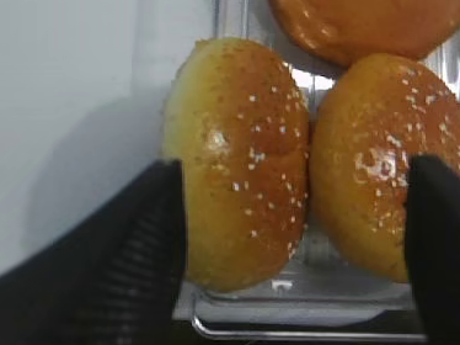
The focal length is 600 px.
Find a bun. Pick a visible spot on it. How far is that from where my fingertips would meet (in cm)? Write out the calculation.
Where the fingertips would meet: at (295, 222), depth ≈ 12.1 cm
Bun: at (235, 125), depth ≈ 19.5 cm
Forward = object depth - fingertip depth = 19.5 - 12.1 = 7.4 cm
Right of the fingertips ≈ -1.9 cm
Down from the fingertips ≈ -1.4 cm
Distance = √(forward² + right² + down²) = √(7.4² + (-1.9)² + (-1.4)²) = 7.8 cm
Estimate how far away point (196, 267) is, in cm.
19.6
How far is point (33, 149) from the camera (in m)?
0.262
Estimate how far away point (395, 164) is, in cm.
22.6
